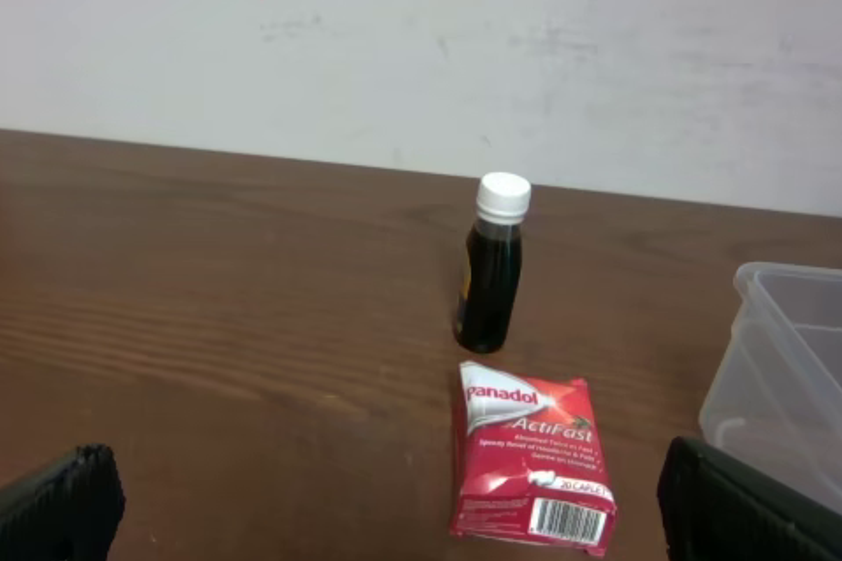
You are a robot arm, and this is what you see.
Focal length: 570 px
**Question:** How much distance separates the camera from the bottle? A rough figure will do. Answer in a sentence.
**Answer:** Measured from the camera, the bottle is 13 inches away.

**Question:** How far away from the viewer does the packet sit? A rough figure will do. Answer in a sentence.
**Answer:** In this image, the depth of the packet is roughly 10 inches.

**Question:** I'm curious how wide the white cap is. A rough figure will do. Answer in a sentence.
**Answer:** The width of the white cap is 1 inch.

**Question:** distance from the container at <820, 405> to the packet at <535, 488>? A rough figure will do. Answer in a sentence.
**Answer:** distance from the container at <820, 405> to the packet at <535, 488> is roughly 5 inches

